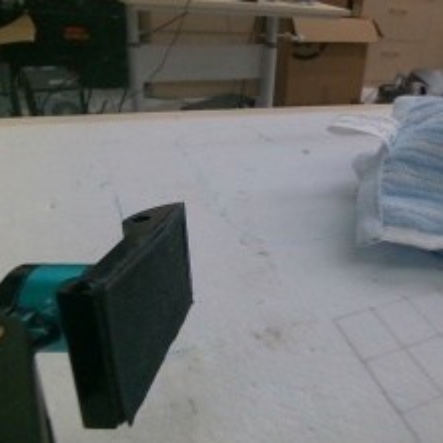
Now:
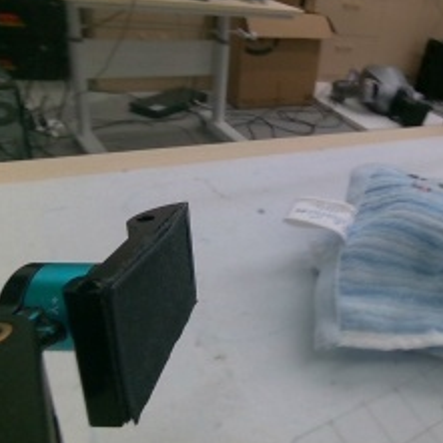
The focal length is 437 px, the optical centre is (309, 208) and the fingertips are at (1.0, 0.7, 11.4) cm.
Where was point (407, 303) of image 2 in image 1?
out of view
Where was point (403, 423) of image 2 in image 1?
out of view
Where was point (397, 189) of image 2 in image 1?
[442, 103]
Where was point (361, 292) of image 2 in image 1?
[404, 194]
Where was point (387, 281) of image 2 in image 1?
[431, 186]
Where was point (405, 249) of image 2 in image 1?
out of view
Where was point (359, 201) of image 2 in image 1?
[403, 118]
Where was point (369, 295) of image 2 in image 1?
[413, 198]
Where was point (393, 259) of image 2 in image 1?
[437, 164]
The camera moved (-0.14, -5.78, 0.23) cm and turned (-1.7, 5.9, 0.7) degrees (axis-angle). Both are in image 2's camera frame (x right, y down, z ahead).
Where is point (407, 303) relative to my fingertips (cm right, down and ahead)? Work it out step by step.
Match in image 1: out of view, so can't triangulate
Estimated depth ≈ 23.2 cm
Right of the camera = (x - centre x) × depth / focal length = (407 - 309) × 23.2 / 437 = 5.2 cm
Down from the camera = (y - centre y) × depth / focal length = (303 - 208) × 23.2 / 437 = 5.0 cm
From the fingertips = (right, down, depth) - fingertips = (5.2, 5.0, 23.2) - (1.0, 0.7, 11.4) = (4.2, 4.3, 11.8) cm
Between the fingers? no
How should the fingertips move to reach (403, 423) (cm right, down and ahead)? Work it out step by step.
Match in image 1: out of view, so can't triangulate
Estimated depth ≈ 20.1 cm
Right of the camera = (x - centre x) × depth / focal length = (403 - 309) × 20.1 / 437 = 4.3 cm
Down from the camera = (y - centre y) × depth / focal length = (423 - 208) × 20.1 / 437 = 9.9 cm
From the fingertips = (right, down, depth) - fingertips = (4.3, 9.9, 20.1) - (1.0, 0.7, 11.4) = (3.3, 9.2, 8.7) cm
Between the fingers? no
